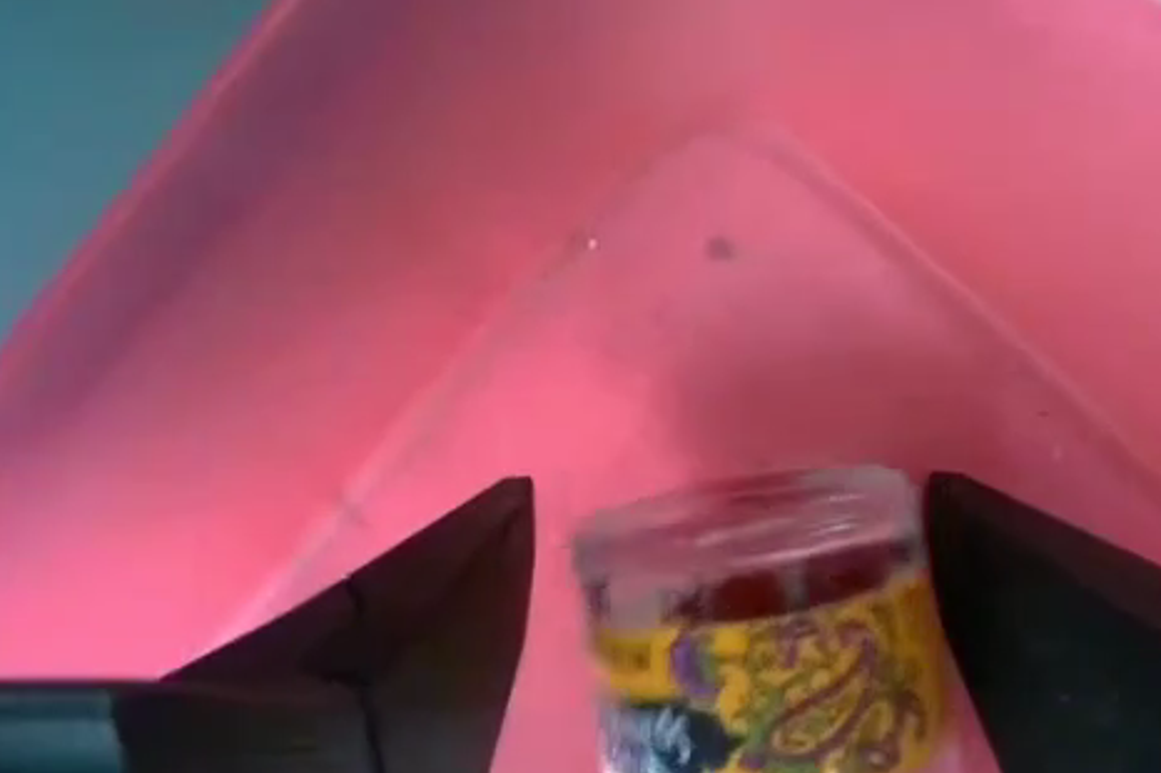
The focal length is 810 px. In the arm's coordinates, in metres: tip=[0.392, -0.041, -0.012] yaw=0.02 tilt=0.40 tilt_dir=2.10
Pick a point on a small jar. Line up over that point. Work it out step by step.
Small jar: pixel (763, 634)
Going straight down, the gripper lands at: (731, 507)
Offset right in the image: about 0.007 m
Offset up in the image: about -0.009 m
Image right, in the arm's axes = (cos(yaw), sin(yaw)) = (cos(0.02), sin(0.02)) = (1.000, 0.020)
Image up, in the arm's axes = (-sin(yaw), cos(yaw)) = (-0.020, 1.000)
Move = offset right * image right + offset up * image up = 0.007 * (1.000, 0.020) + (-0.009) * (-0.020, 1.000) = (0.007, -0.009) m
New position = tip + move = (0.392, -0.041) + (0.007, -0.009) = (0.399, -0.050) m
Length of the move = sqrt(0.007^2 + (-0.009)^2) = 0.011 m
Lined up before moving (within 0.02 m)? 0.011 < 0.02, so yes
